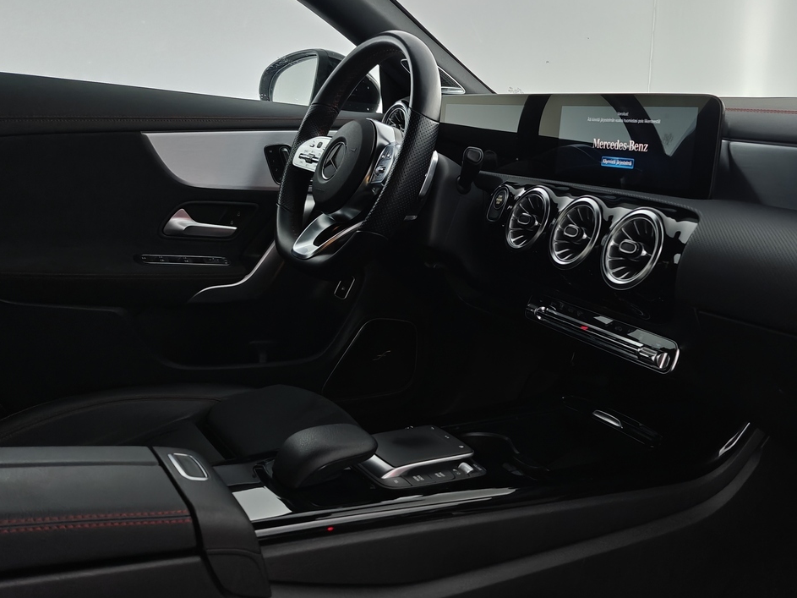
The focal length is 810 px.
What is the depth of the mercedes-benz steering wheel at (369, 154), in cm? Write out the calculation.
Edge pixels: (404, 31), (314, 272)
True size ≈ 35.4 cm
Size in the image = √((404 - 314)² + (272 - 31)²) = 257 px
Distance from the camera = focal length × true size / size in the image = 810 × 35.4 / 257 = 111.6 cm
